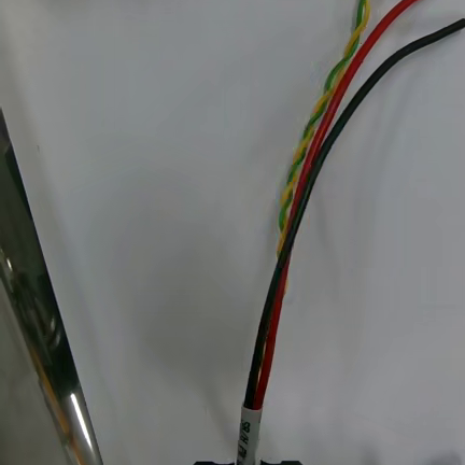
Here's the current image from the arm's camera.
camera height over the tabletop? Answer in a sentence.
It's 105 mm up.

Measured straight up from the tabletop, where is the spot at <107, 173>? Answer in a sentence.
It's 0 mm up.

